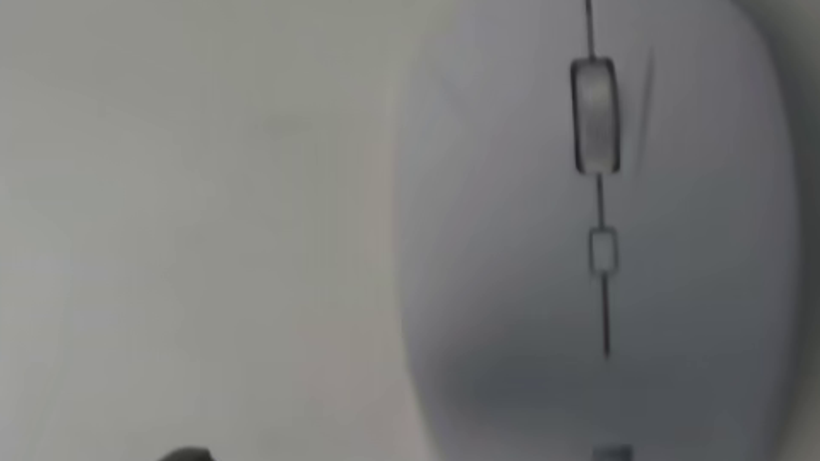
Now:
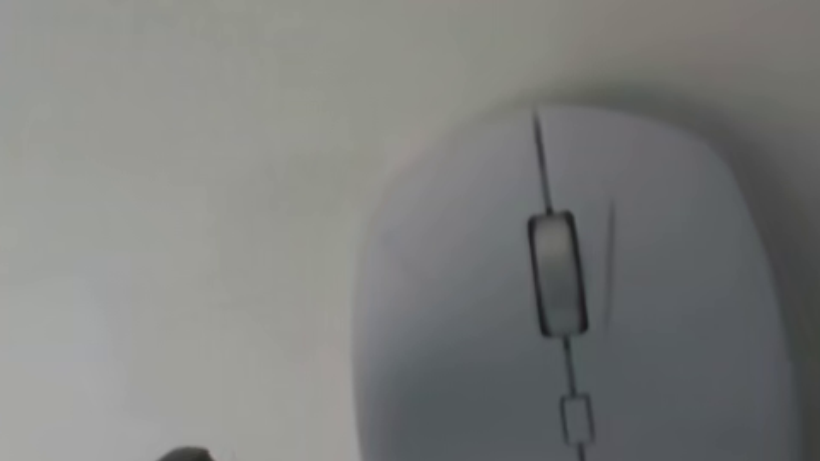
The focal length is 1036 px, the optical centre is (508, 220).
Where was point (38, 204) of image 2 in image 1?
[82, 14]
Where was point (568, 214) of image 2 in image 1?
[608, 61]
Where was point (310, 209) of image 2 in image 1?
[350, 45]
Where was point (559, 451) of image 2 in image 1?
[584, 280]
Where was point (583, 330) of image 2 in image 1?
[615, 170]
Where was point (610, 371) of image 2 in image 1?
[638, 210]
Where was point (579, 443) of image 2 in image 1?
[604, 272]
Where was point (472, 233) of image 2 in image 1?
[516, 72]
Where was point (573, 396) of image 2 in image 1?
[601, 230]
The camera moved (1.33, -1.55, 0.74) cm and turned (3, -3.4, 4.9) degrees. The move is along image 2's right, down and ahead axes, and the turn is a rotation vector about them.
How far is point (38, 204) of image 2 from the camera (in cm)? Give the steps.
Same point in image 1: (82, 14)
Lens distortion: small
Without the rotation = (82, 14) rotated by (-3, 3.4, -4.9) degrees = (142, 107)
Shift in x = 142 − 38 = 104 px
Pixels from centre = 142 − 508 = -366 px
Depth = (focal length × move right − pixels from centre × move ahead) / shift = (1036 × 1.33 − (-366) × 0.74) / 104 = (1377.88 − (-270.84)) / 104 = 1648.72 / 104 = 15.9 cm
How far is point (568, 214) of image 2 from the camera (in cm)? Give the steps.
Same point in image 1: (608, 61)
Lens distortion: small
Without the rotation = (608, 61) rotated by (-3, 3.4, -4.9) degrees = (658, 105)
Shift in y = 105 − 214 = -109 px
Pixels from centre = 105 − 220 = -115 px
Depth = (focal length × move down − pixels from centre × move ahead) / shift = (1036 × (-1.55) − (-115) × 0.74) / (-109) = (-1605.8 − (-85.1)) / (-109) = -1520.7 / (-109) = 14.0 cm
